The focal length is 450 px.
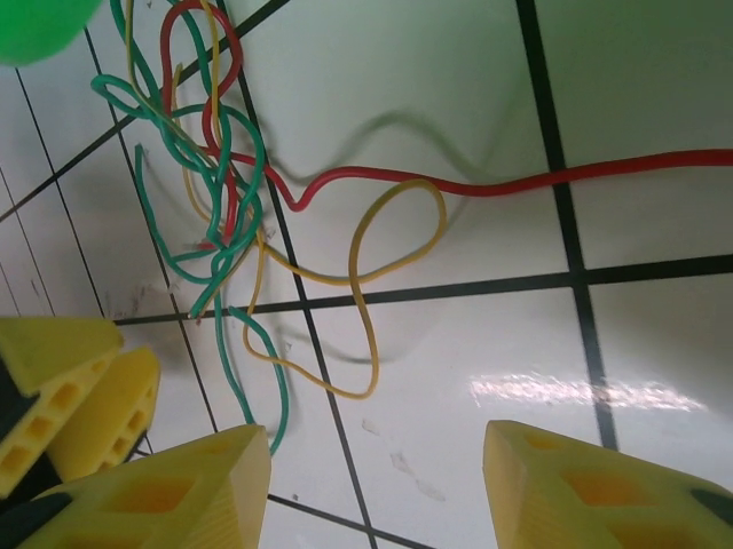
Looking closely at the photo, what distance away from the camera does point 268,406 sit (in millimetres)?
210

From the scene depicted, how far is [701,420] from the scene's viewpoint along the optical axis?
0.103 m

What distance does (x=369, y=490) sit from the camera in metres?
0.182

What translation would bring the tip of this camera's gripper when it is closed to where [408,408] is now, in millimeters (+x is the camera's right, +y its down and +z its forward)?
(13, 11, 64)

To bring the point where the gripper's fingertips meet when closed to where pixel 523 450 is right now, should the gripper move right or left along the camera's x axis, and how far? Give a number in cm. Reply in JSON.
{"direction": "right", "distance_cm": 2.4}

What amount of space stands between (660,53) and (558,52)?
0.065 ft

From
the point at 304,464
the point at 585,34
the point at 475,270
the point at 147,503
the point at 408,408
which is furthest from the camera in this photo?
the point at 304,464

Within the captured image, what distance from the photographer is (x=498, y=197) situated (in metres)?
0.117

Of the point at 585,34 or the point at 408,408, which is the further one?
the point at 408,408

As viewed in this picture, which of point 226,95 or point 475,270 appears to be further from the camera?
point 226,95

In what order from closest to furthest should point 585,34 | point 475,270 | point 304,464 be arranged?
point 585,34 → point 475,270 → point 304,464

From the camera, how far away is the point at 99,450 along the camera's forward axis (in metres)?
0.189

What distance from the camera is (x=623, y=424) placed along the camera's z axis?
0.114 metres

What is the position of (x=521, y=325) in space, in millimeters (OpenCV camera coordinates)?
(42, 13, 123)

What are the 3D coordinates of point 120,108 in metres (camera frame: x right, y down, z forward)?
(-0.116, -0.081, 0.212)

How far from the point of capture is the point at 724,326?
0.095m

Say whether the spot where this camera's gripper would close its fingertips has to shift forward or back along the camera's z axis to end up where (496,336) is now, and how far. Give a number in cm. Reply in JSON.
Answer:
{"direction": "forward", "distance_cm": 3.6}

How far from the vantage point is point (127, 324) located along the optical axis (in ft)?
0.925

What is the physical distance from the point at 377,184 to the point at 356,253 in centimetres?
2.5

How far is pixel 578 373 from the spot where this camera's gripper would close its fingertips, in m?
0.059

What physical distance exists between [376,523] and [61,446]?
13.5cm

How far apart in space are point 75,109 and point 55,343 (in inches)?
6.15

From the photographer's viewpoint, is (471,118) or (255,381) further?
(255,381)

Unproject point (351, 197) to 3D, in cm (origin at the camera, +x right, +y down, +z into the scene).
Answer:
(-0.5, -2.7, 14.7)

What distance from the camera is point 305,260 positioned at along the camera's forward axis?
0.168m

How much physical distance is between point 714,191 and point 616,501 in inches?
2.52

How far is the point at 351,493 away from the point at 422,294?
10.2 centimetres
